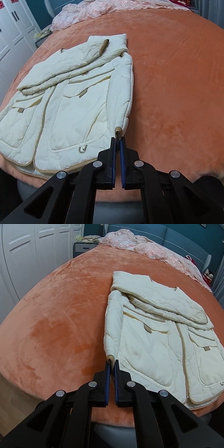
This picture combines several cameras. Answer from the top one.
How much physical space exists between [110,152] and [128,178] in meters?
0.03

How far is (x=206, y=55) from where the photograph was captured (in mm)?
266

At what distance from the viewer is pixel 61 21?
0.98 metres

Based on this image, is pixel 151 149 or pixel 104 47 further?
pixel 104 47

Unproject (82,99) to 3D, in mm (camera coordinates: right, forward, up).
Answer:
(-69, 260, 29)

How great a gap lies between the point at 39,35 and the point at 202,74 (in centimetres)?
220.9

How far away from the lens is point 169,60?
0.944 ft

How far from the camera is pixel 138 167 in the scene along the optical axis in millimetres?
75

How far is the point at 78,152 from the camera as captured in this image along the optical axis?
6.76 inches

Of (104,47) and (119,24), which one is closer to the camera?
(104,47)

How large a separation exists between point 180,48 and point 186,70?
0.15 metres

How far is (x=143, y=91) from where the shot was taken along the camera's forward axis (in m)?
0.25

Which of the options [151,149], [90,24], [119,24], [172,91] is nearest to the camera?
[151,149]

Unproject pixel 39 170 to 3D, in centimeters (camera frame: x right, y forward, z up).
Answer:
(-14.7, 17.9, -11.6)

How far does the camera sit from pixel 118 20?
63.7cm

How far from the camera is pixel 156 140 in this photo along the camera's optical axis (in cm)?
18.1

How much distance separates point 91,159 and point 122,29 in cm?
63.1

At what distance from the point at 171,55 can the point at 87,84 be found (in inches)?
10.66

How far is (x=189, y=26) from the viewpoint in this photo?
42.1 centimetres

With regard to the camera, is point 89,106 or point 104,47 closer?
point 89,106

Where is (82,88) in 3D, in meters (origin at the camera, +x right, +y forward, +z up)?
(-0.074, 0.281, 0.057)

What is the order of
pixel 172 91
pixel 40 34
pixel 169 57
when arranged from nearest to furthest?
1. pixel 172 91
2. pixel 169 57
3. pixel 40 34

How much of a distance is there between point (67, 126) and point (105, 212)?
18.4cm
